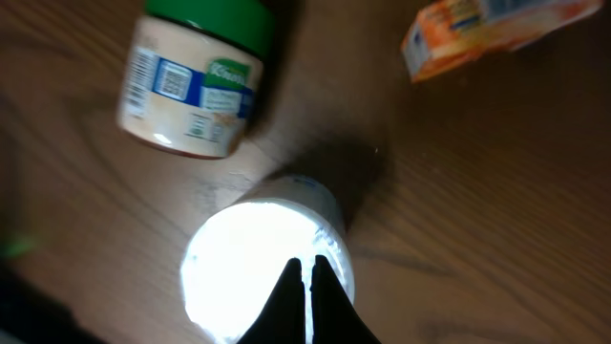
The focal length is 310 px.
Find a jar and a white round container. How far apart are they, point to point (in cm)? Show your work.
Jar: pixel (202, 38), depth ~ 14.3 cm
White round container: pixel (281, 225), depth ~ 12.2 cm
Difference across the image ~ 9.1 cm
Depth difference = 14.3 - 12.2 = 2.1 cm
Total distance = sqrt(difference across the image**2 + depth difference**2) = sqrt(9.1**2 + 2.1**2) = 9.3 cm
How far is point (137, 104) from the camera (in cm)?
14.9
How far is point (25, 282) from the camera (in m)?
0.251
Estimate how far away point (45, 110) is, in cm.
22.5
